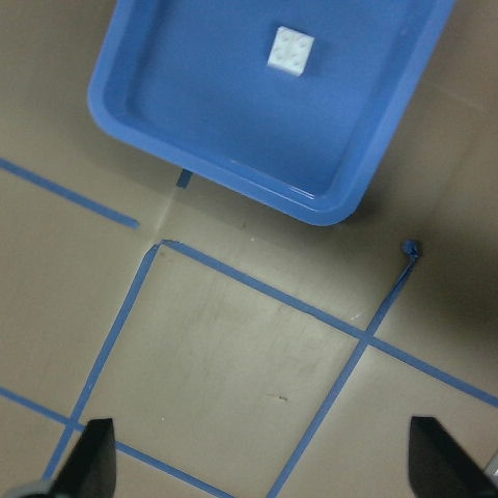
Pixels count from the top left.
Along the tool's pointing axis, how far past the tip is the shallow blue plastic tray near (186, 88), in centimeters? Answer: Roughly 31.6 cm.
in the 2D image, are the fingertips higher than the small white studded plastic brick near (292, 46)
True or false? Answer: False.
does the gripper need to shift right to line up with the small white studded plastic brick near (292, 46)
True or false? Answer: true
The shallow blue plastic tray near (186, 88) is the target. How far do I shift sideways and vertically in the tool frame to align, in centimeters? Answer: It's 5.3 cm to the left and 17.6 cm up in the gripper's frame.
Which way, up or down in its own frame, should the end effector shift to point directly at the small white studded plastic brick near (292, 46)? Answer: Shift up.
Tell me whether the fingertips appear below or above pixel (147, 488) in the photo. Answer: The fingertips appear above pixel (147, 488) in the photo.
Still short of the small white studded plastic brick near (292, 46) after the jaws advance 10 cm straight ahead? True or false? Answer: true
